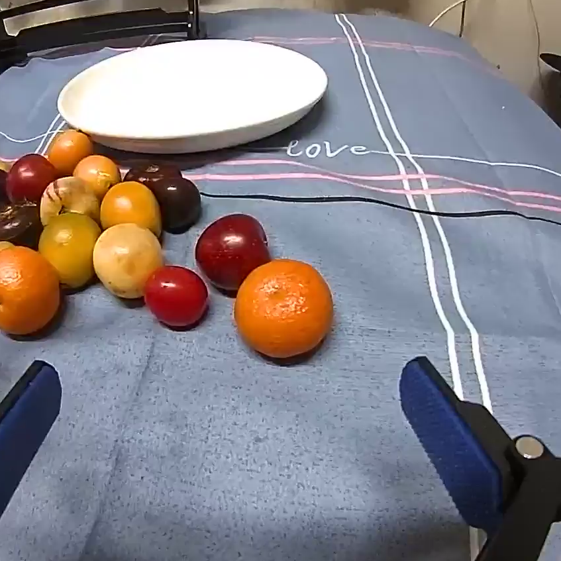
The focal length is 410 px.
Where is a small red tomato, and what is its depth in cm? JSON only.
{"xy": [177, 295], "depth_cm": 18.6}
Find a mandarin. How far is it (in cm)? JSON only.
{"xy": [282, 306], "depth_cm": 16.7}
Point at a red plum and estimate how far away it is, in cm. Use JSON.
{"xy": [232, 251], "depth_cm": 19.7}
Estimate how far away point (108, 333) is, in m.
0.19
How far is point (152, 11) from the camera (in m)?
0.51
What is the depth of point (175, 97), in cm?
38.9
